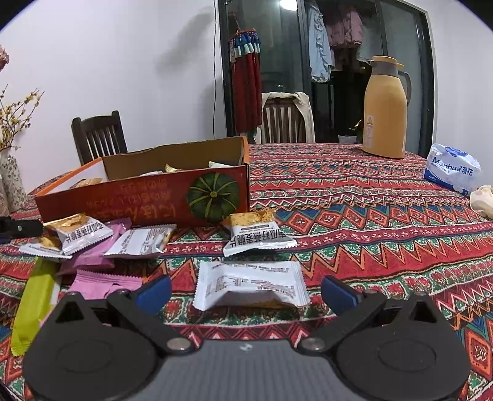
> A cursor meant for the yellow thermos jug at (385, 98) was placed on the white foil packet at (261, 284) by mistake. Which direction, as seen in this photo, corrects it: left or right?
A) right
B) left
A) right
> If your eyes travel down the frame, which of the white foil packet at (261, 284) or the yellow thermos jug at (385, 98) is the final one they meet?
A) the white foil packet
B) the yellow thermos jug
A) the white foil packet
> If the yellow thermos jug at (385, 98) stays put and the white foil packet at (261, 284) is nudged sideways toward it, is the white foil packet at (261, 284) nudged right or left?
A) right
B) left
A) right
